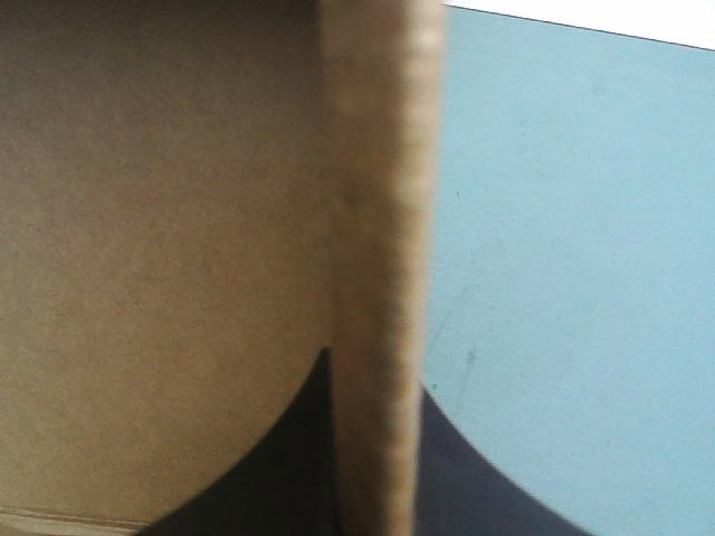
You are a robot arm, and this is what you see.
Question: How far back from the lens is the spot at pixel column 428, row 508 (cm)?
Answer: About 6.5 cm from the camera.

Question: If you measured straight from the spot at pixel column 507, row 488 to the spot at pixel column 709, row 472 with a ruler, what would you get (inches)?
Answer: Straight line: 16.8 in.

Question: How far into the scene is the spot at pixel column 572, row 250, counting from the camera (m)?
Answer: About 0.472 m.

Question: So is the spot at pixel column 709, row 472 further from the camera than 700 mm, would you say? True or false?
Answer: false

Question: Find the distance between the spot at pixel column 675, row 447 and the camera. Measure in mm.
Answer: Somewhere near 408 mm.

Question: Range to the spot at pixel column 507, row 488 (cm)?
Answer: It's 7.0 cm away.

